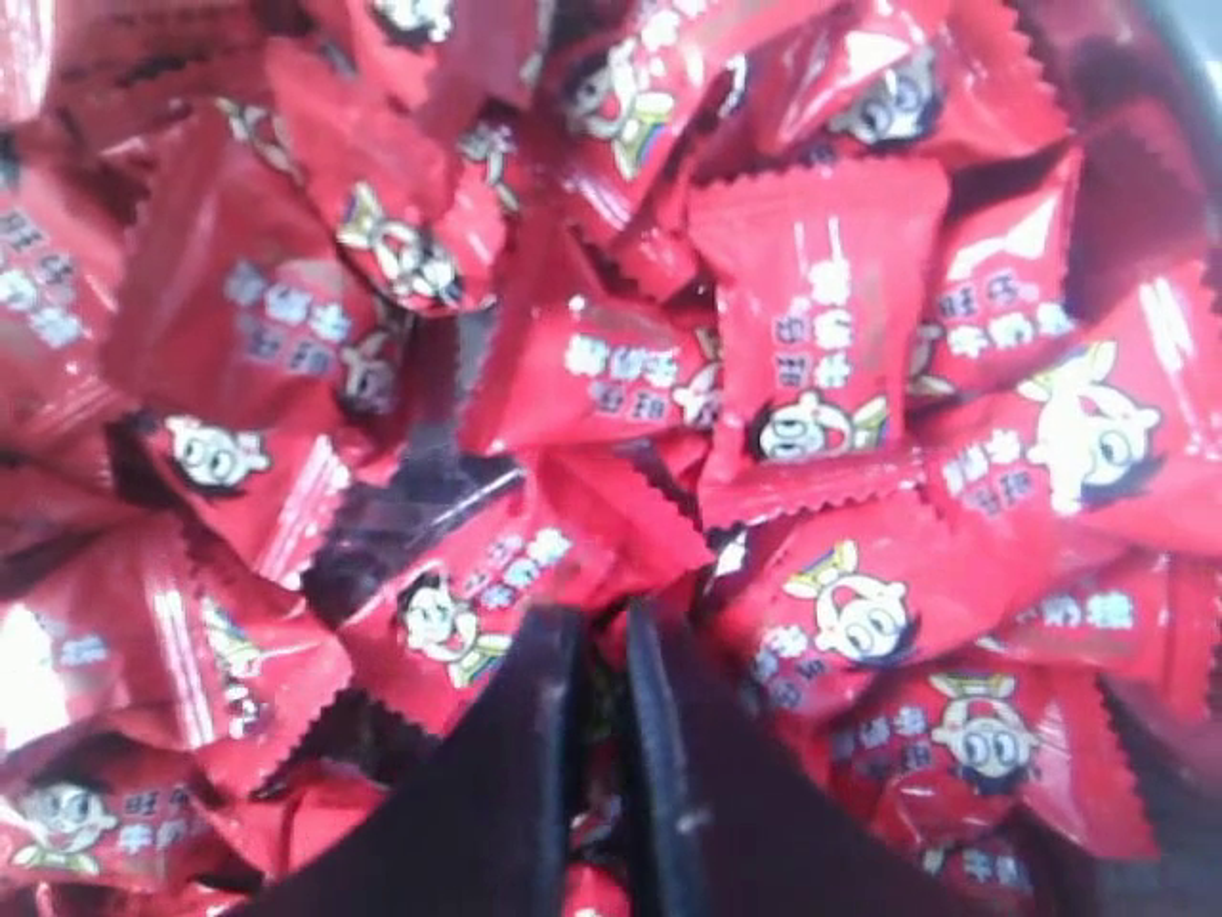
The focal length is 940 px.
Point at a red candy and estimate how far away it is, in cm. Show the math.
Location: (821, 310)
Edge pixels: (817, 168), (829, 502)
Span in the image = √((829 − 817)² + (502 − 168)²) = 334 px
Physical span ≈ 4.0 cm
Distance from the camera = focal length × physical span / span in the image = 940 × 4.0 / 334 = 11.3 cm
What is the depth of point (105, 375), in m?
0.095
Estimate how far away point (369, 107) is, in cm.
9.2
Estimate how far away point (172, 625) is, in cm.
12.1
